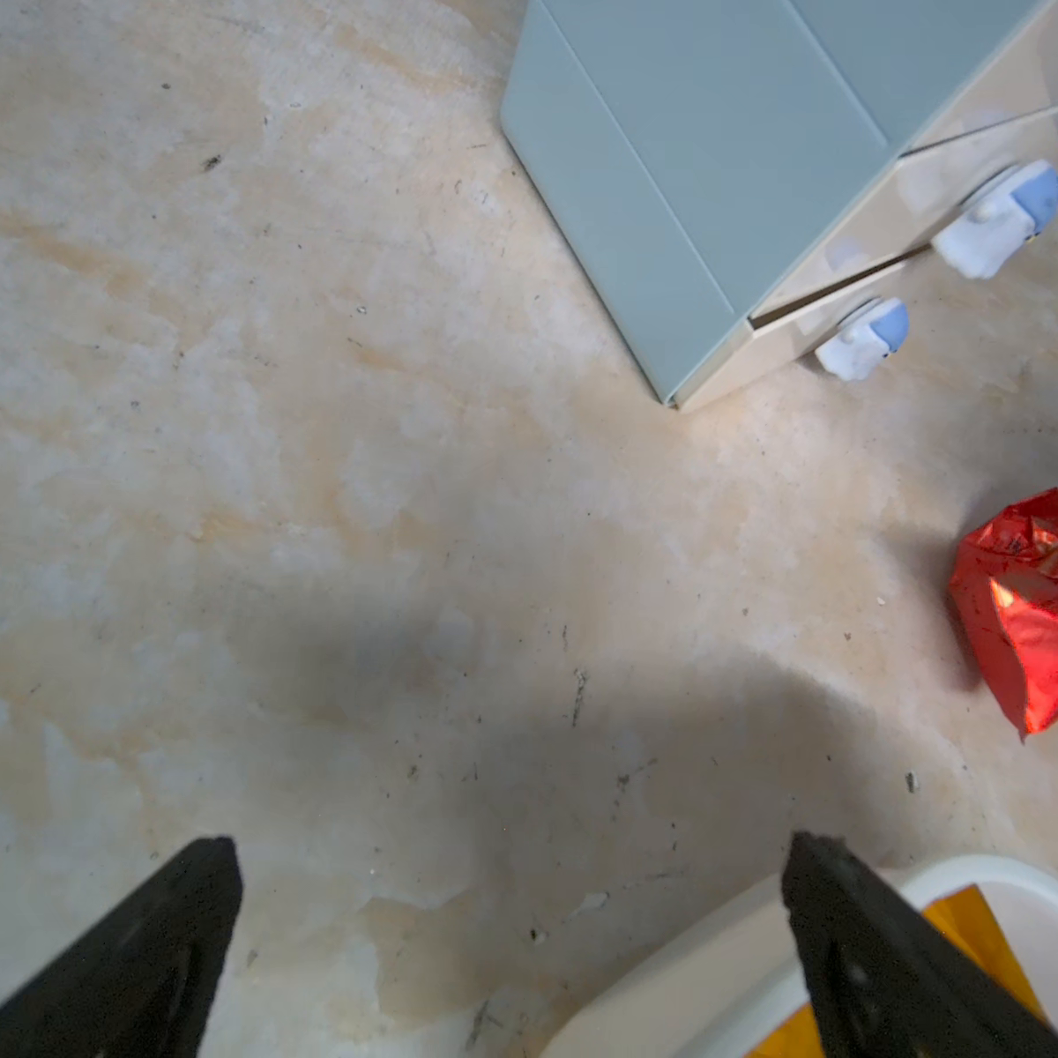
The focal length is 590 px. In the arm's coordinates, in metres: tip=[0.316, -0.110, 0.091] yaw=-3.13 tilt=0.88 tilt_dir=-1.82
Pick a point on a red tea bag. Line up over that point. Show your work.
Red tea bag: at (1031, 597)
Spot straight below the gripper: (448, 829)
Gap right in the picture: about 0.191 m
Gap up in the picture: about 0.066 m
Picture right, in the arm's axes = (cos(yaw), sin(yaw)) = (cos(-3.13), sin(-3.13)) = (-1.000, -0.012)
Picture up, in the arm's axes = (-sin(yaw), cos(yaw)) = (0.012, -1.000)
Move = gap right * picture right + gap up * picture up = 0.191 * (-1.000, -0.012) + 0.066 * (0.012, -1.000) = (-0.190, -0.068) m
Target = tip + move = (0.316, -0.110) + (-0.190, -0.068) = (0.126, -0.178) m
Distance to move = sqrt((-0.190)^2 + (-0.068)^2) = 0.202 m
Lined up to begin with (within 0.02 m)? 0.202 >= 0.02, so no
